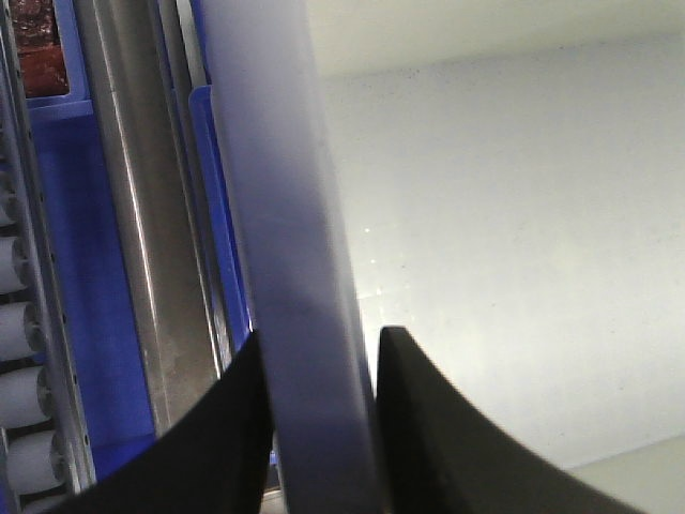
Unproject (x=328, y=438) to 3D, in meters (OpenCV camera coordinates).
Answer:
(0.000, 0.033, 0.086)

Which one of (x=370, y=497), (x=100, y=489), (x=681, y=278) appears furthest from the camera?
(x=681, y=278)

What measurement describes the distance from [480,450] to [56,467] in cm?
27.7

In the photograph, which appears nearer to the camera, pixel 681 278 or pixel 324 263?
pixel 324 263

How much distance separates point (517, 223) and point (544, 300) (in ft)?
0.158

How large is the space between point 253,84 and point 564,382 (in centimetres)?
29.9

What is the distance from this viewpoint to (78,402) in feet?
1.008

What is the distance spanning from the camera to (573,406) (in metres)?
0.312

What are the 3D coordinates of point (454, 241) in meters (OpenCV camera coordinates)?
(0.072, 0.005, 0.304)

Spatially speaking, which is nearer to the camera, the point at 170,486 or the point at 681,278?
the point at 170,486

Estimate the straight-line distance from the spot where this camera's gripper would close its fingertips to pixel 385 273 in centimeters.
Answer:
17.7

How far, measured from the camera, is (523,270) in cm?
31.2

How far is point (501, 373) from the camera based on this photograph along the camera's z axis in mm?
305

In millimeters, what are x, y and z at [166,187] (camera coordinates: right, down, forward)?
(-84, -23, 275)

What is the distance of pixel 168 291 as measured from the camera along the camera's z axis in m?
0.268

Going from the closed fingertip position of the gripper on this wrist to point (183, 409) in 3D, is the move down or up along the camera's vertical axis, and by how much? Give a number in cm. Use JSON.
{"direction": "down", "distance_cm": 5.7}

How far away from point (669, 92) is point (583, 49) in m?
0.063

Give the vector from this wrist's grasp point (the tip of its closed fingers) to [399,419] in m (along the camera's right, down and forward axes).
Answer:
(0.013, 0.004, -0.023)

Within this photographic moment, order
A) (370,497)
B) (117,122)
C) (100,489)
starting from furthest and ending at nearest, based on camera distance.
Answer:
1. (117,122)
2. (370,497)
3. (100,489)

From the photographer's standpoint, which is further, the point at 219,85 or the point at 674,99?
the point at 674,99

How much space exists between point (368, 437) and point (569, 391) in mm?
266

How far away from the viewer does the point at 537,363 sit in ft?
1.018

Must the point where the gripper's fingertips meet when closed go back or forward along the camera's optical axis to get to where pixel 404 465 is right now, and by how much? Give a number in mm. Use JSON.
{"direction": "back", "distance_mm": 26}

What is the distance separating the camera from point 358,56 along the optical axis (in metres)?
0.258

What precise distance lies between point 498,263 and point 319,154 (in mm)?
251

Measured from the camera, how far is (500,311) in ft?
1.008

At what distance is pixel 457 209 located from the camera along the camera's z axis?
0.305 m
